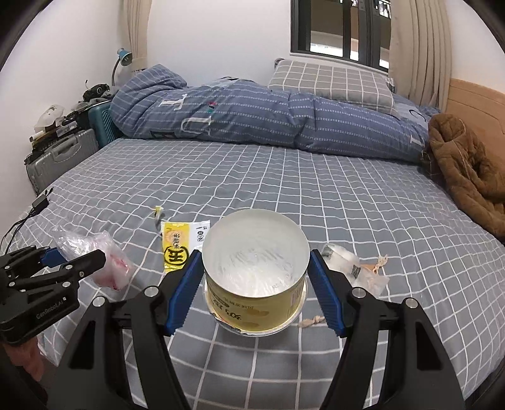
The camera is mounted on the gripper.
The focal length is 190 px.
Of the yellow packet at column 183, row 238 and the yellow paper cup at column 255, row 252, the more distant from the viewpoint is the yellow packet.
